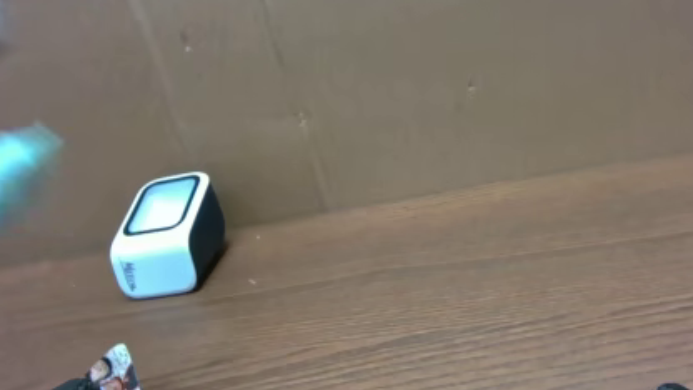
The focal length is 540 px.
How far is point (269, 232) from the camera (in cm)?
64.2
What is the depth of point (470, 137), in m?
0.602
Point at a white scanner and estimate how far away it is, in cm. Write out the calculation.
Location: (167, 234)
Edges: (110, 245), (223, 227)
Size in pixels = √((223 − 110)² + (245 − 227)²) = 114 px
Physical size ≈ 11.8 cm
Depth = focal length × physical size ÷ size in pixels = 540 × 11.8 ÷ 114 = 55.9 cm
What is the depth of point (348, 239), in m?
0.581
